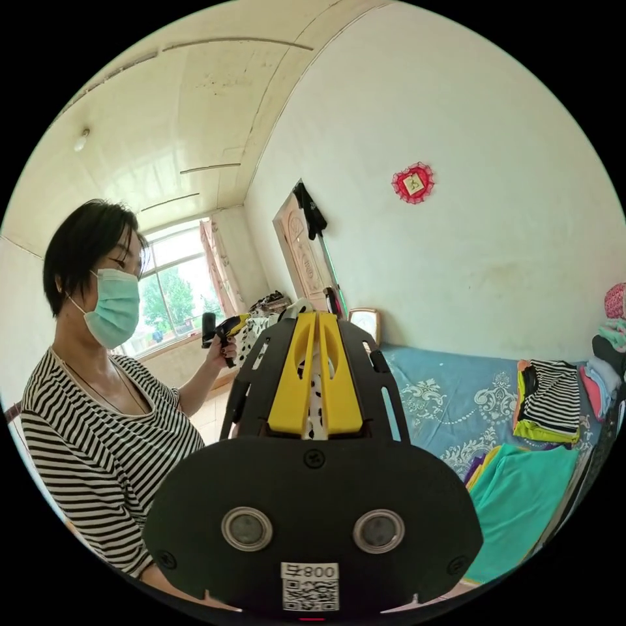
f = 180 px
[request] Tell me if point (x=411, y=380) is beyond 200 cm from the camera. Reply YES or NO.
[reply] NO
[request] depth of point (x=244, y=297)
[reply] Measured from the camera, point (x=244, y=297) is 309.5 cm away.
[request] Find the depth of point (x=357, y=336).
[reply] Looking through the camera, point (x=357, y=336) is about 9.7 cm away.
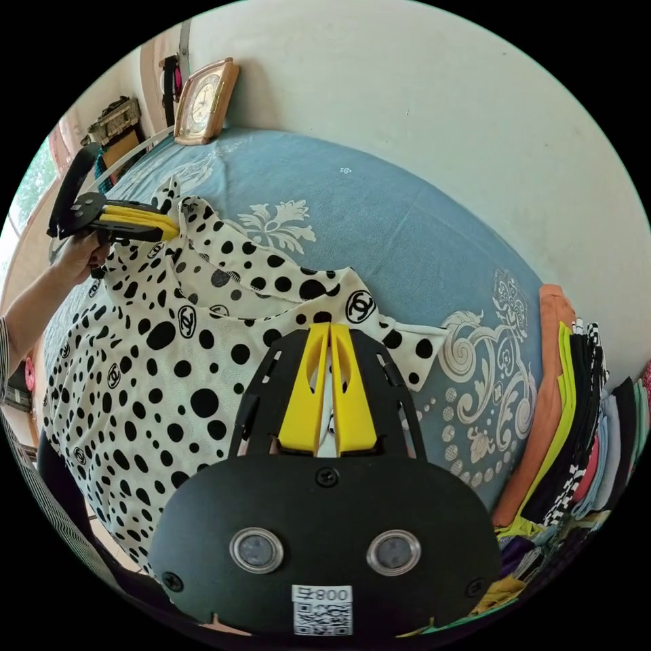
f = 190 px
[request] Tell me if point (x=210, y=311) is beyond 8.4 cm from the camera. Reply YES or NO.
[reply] YES
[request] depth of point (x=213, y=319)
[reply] Measured from the camera, point (x=213, y=319) is 16.5 cm away.
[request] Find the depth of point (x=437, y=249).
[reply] Looking through the camera, point (x=437, y=249) is about 22.0 cm away.
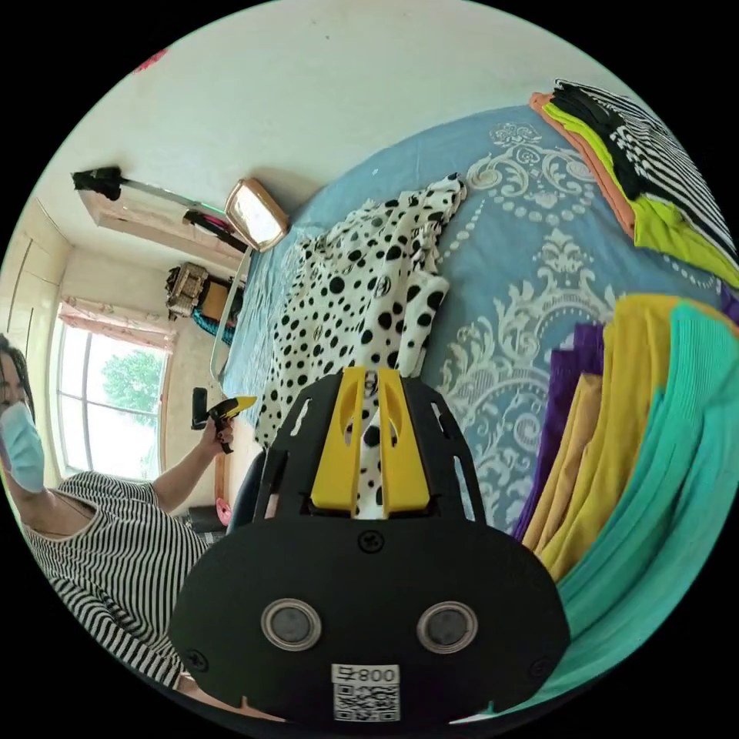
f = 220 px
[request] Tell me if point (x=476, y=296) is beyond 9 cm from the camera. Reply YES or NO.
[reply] YES
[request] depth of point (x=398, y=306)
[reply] Measured from the camera, point (x=398, y=306) is 28.4 cm away.
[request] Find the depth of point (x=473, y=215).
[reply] Looking through the camera, point (x=473, y=215) is about 23.0 cm away.
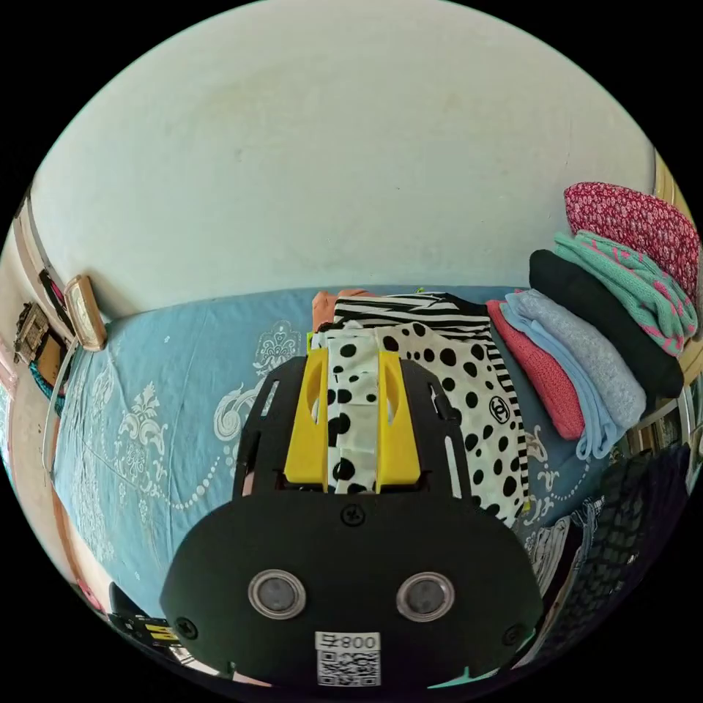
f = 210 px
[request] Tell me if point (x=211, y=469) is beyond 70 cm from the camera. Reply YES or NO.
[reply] NO
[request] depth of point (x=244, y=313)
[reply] Measured from the camera, point (x=244, y=313) is 51.8 cm away.
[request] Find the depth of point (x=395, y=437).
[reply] Looking through the camera, point (x=395, y=437) is about 7.1 cm away.
